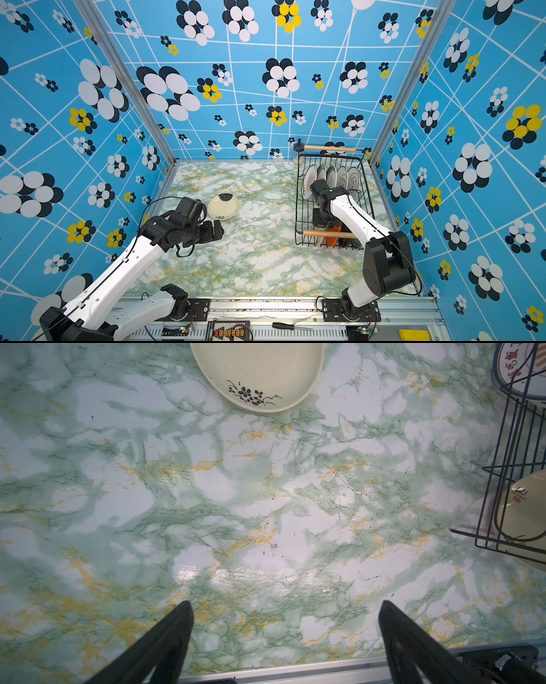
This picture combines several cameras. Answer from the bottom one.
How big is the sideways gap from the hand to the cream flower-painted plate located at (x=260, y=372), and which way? 27 millimetres to the left
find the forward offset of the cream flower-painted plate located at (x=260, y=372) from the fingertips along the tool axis about 210 millimetres
